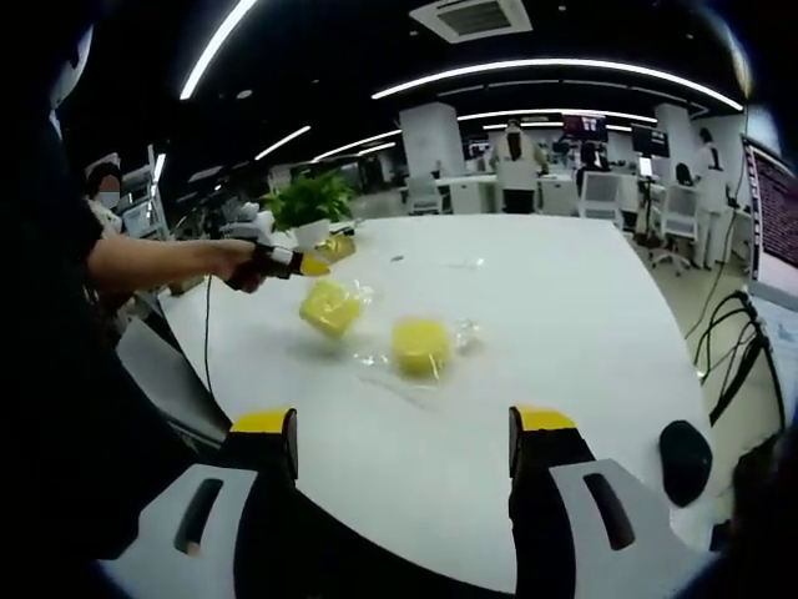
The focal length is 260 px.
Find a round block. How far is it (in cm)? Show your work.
Pixel: (420, 346)
Edges: (392, 348), (450, 348)
Size in the image = 450 - 392 = 58 px
Real size ~ 8.0 cm
Depth = focal length * real size / size in the image = 260 * 8.0 / 58 = 35.9 cm
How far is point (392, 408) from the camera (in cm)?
30.2
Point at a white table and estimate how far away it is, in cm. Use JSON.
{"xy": [599, 325], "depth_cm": 33.9}
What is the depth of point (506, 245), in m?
0.733
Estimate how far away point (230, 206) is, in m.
4.576
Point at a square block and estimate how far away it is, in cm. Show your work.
Pixel: (332, 306)
Edges: (317, 329), (345, 286)
Size in the image = sqrt((345 - 317)**2 + (329 - 286)**2) = 51 px
Real size ~ 8.6 cm
Depth = focal length * real size / size in the image = 260 * 8.6 / 51 = 43.8 cm
